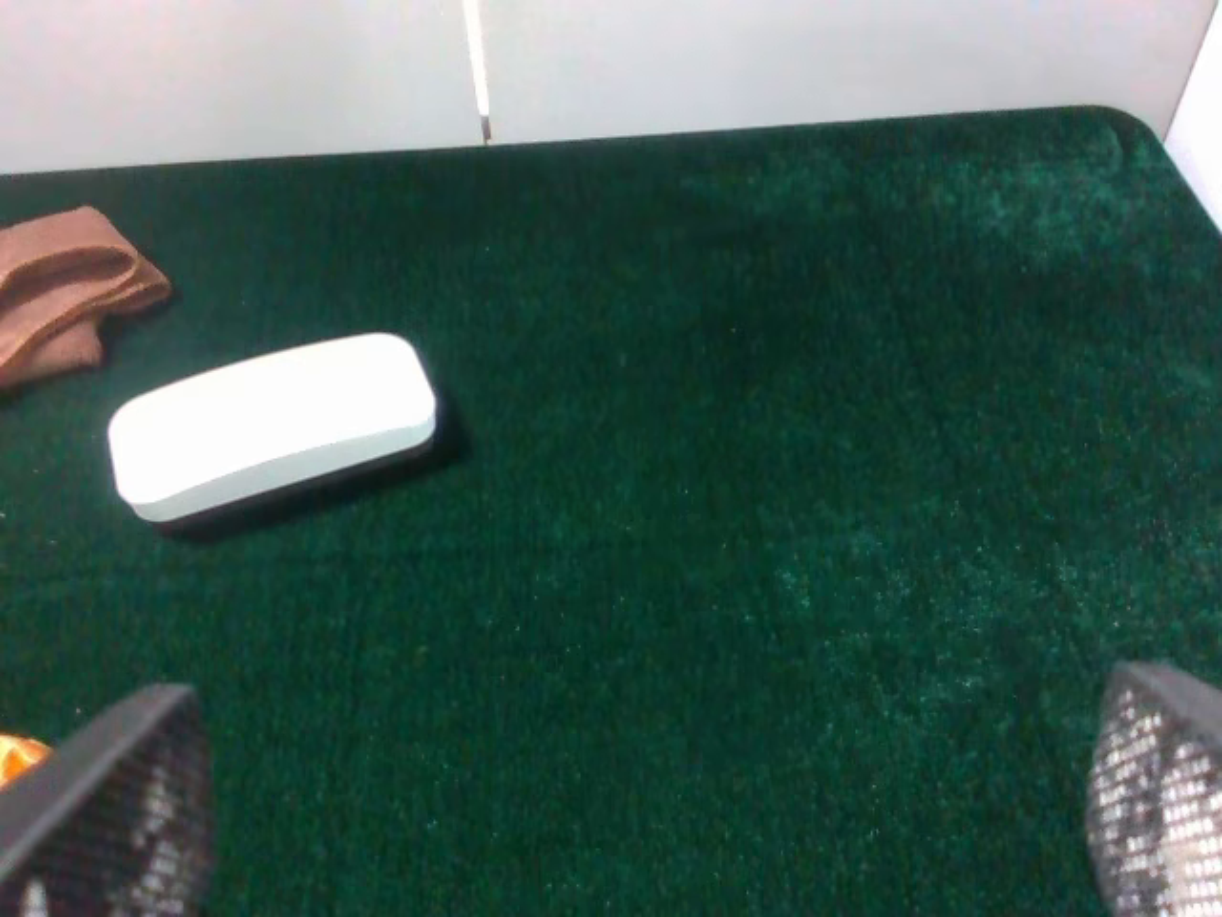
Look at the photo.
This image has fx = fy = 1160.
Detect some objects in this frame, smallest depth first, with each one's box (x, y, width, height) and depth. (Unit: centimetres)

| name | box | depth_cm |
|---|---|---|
| orange object | [0, 736, 52, 53] | 37.8 |
| white case | [109, 332, 326, 191] | 48.0 |
| brown cloth | [0, 206, 172, 184] | 56.2 |

